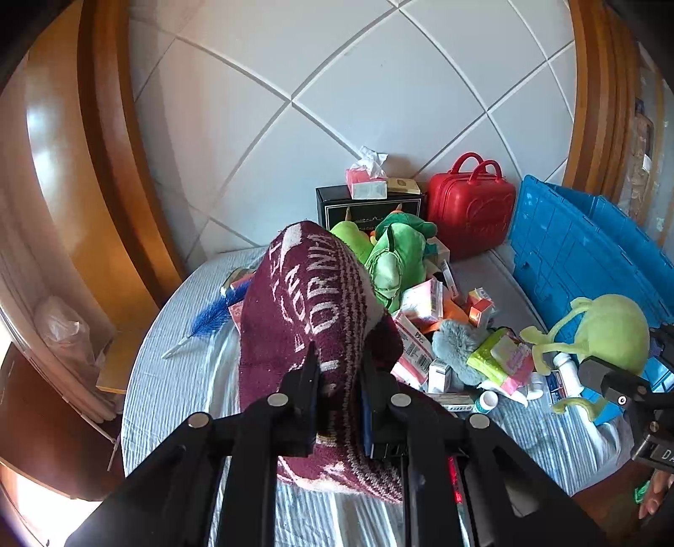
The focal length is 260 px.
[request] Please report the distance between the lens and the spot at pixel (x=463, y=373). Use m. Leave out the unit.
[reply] 0.371
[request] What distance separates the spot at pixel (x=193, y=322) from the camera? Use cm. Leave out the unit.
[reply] 50.4
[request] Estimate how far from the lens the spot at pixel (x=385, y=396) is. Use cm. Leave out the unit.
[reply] 8.0
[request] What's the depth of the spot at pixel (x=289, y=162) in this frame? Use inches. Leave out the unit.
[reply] 25.9
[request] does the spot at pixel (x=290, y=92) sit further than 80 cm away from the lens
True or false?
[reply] False
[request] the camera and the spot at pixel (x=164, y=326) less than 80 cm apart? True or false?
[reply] True
